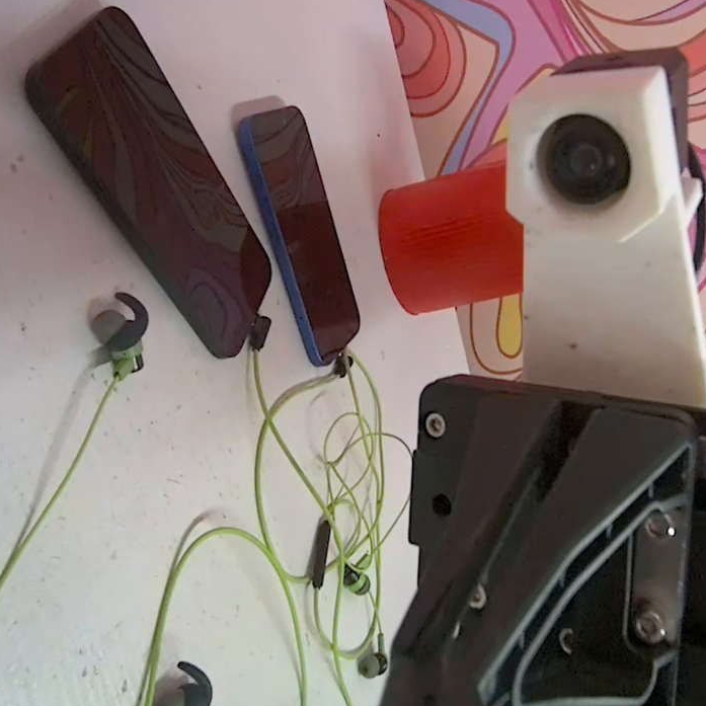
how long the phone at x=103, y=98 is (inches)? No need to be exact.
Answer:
6 inches
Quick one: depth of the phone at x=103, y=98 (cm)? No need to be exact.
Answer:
28 centimetres
